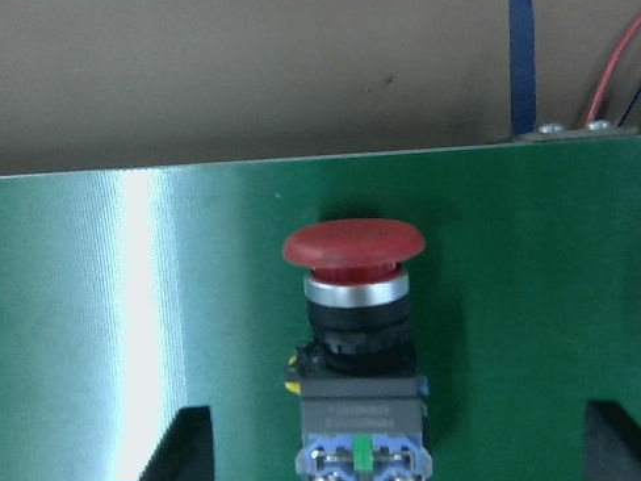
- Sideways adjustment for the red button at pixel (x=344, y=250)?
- Left by 1.3 cm
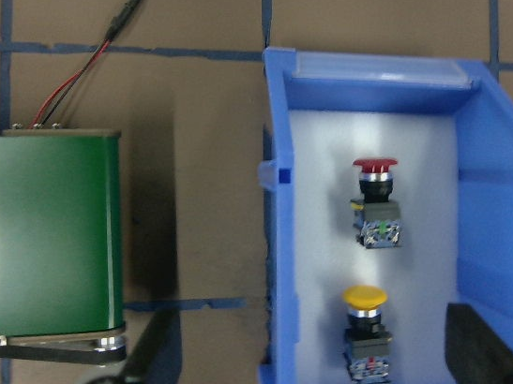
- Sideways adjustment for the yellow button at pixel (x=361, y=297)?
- Right by 5.9 cm
